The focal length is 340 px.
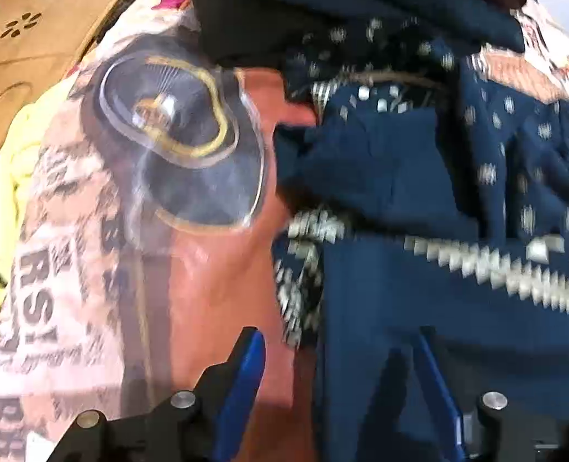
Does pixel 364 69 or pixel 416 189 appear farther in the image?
pixel 364 69

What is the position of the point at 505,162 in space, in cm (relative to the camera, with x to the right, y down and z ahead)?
(13.3, -4.5, 17.3)

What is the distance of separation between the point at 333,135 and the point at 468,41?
0.147 m

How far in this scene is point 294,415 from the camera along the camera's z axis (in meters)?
0.167

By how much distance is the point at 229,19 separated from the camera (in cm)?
21.3

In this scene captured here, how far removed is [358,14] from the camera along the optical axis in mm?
201

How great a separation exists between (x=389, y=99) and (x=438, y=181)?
0.290 ft

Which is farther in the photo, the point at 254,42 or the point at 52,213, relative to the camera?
the point at 254,42

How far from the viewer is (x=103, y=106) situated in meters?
0.187

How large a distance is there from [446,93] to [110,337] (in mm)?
279

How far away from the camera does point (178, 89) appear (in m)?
0.204

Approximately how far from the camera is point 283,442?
6.30 inches

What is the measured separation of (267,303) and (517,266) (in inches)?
5.30

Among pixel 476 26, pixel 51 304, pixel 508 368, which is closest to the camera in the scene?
pixel 508 368

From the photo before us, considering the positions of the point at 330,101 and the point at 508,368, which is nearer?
the point at 508,368

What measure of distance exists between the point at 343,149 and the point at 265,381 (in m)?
0.137

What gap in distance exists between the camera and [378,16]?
0.201 metres

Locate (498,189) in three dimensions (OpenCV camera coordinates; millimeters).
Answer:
(122, -26, 166)

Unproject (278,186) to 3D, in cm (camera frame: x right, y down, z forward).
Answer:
(-0.4, -2.7, 20.8)

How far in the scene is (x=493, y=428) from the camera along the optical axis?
0.185ft

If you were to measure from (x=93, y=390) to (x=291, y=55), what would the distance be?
25.9 cm

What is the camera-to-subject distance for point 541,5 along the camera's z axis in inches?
19.97

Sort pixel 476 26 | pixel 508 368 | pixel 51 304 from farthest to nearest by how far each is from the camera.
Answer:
pixel 476 26 > pixel 51 304 > pixel 508 368
